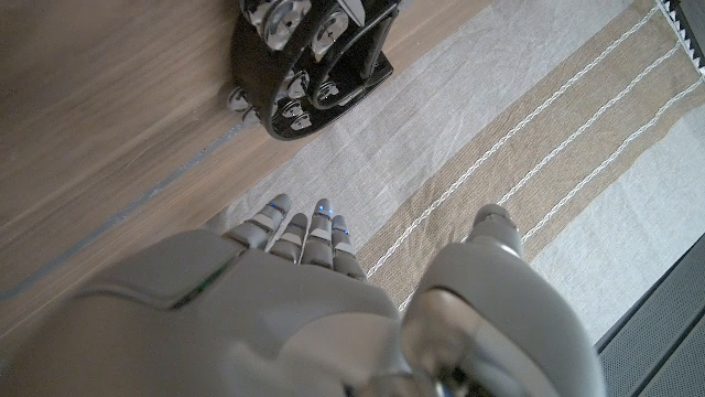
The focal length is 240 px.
[request] Camera distance of the surface at [213, 159]?
a. 16.9 cm
b. 31.2 cm
[reply] b. 31.2 cm
[request] I'd like the distance from the camera to the surface at [370, 39].
a. 16.0 cm
b. 10.6 cm
c. 24.2 cm
[reply] c. 24.2 cm
[request] Calculate the distance from the surface at [527, 173] to the surface at [308, 191].
a. 55.6 cm
b. 99.9 cm
[reply] a. 55.6 cm
[request] does the surface at [82, 172] exceed 30 cm in distance from the camera
a. Yes
b. No
[reply] b. No
[request] Estimate the distance from the camera to the surface at [128, 138].
a. 36.0 cm
b. 19.0 cm
[reply] b. 19.0 cm
[request] distance from camera to the surface at [308, 191]?
a. 118.0 cm
b. 56.1 cm
[reply] b. 56.1 cm
[request] Has the surface at [266, 125] got more than 40 cm of space between it and the camera?
a. No
b. Yes
[reply] a. No
[request] Depth estimate for the surface at [527, 173], please.
a. 33.7 cm
b. 63.2 cm
c. 18.0 cm
[reply] b. 63.2 cm
